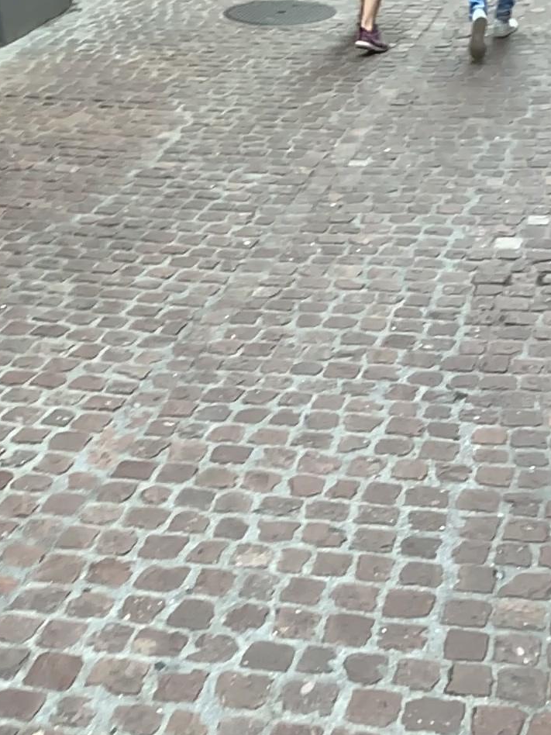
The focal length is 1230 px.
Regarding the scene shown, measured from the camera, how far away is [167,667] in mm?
2346

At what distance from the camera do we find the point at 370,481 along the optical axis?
2.91 meters

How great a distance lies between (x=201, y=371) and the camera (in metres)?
3.51

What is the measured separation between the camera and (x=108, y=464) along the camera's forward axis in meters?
3.07

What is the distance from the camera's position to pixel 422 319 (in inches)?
147

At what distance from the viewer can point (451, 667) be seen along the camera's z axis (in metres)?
2.29

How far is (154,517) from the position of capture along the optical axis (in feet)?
9.31

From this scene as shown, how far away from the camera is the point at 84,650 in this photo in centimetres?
241

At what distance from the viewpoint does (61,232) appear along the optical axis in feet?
15.1
